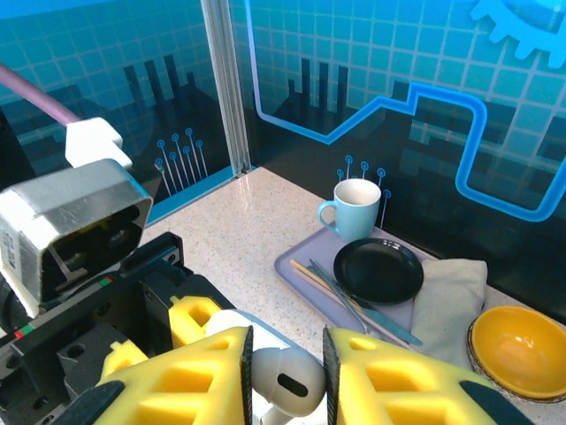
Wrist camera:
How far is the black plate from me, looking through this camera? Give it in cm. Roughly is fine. 60cm
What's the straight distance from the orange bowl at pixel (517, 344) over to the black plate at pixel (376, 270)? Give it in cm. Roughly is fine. 22cm
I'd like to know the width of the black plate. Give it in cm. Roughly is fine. 15cm
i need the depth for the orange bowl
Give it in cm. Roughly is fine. 45cm
